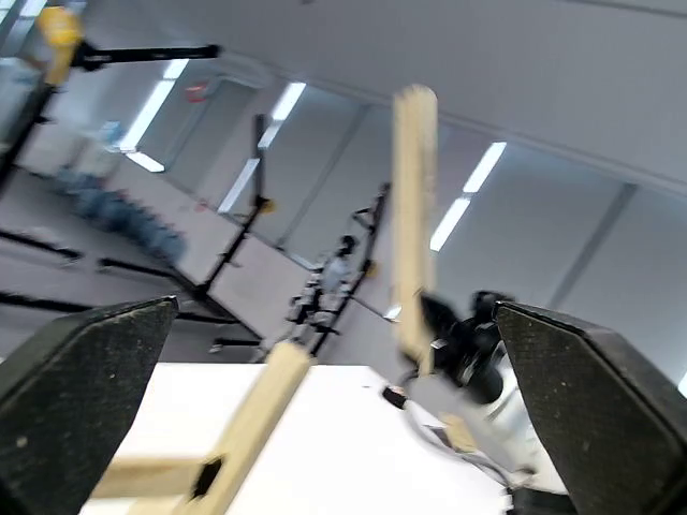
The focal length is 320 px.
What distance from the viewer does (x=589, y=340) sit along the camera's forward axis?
0.210ft

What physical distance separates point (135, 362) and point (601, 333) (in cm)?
10.4

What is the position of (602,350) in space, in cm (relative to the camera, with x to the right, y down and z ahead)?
(4.9, 1.3, 6.2)

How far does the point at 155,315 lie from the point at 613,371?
0.333 feet

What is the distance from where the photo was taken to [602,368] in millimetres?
60

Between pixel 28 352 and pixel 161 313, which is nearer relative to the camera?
pixel 28 352

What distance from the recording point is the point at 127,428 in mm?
81

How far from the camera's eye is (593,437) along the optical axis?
0.063 m

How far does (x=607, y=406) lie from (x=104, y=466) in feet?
0.340

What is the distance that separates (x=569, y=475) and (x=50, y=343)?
0.105 metres

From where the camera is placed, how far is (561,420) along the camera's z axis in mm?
71

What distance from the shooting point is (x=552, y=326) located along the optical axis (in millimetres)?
73

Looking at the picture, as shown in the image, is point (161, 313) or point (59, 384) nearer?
point (59, 384)

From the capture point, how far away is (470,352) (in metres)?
0.295

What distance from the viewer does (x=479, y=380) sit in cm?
30.7

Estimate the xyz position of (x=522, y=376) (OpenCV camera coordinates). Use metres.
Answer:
(0.047, 0.025, 0.085)

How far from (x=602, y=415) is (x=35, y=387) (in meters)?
0.098

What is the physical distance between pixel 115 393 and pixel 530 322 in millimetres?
99

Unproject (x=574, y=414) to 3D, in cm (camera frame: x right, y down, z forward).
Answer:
(4.8, 2.8, 6.8)

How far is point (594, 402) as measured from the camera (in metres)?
0.062
